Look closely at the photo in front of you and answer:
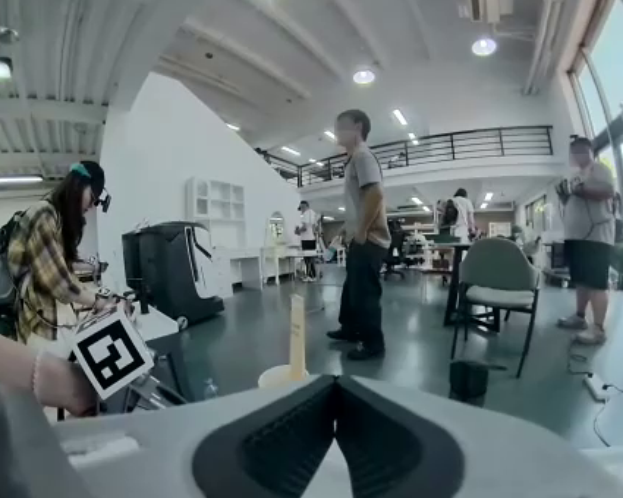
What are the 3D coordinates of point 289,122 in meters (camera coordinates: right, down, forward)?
(-0.849, -4.515, 7.441)

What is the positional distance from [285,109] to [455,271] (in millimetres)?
8044

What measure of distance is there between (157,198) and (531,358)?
4319 millimetres

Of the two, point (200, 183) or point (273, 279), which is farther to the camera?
point (273, 279)

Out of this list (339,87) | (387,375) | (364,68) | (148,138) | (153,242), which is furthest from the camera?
(339,87)

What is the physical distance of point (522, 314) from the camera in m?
1.64

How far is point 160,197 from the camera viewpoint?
287.5 cm

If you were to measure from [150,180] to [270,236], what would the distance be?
2559 millimetres

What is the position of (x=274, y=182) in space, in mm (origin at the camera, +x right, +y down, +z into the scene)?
(-851, -1530, 5036)

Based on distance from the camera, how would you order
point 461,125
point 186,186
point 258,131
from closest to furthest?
1. point 186,186
2. point 461,125
3. point 258,131

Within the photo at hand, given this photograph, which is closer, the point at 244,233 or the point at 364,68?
the point at 244,233

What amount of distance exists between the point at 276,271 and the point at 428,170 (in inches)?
180.93

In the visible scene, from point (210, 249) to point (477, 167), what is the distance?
5.98m

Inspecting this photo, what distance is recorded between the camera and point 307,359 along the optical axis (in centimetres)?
145.2

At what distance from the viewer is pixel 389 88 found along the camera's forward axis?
5608 mm

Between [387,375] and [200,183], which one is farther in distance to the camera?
[200,183]

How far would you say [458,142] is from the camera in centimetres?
482.0

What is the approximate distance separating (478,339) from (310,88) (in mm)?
8111

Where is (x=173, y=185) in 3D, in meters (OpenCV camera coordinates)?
(-2.068, -0.969, 3.072)

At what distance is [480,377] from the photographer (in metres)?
0.16

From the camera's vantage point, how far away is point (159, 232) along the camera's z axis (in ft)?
6.36

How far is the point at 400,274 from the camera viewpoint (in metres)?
4.52

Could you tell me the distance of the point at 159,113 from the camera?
2754 millimetres
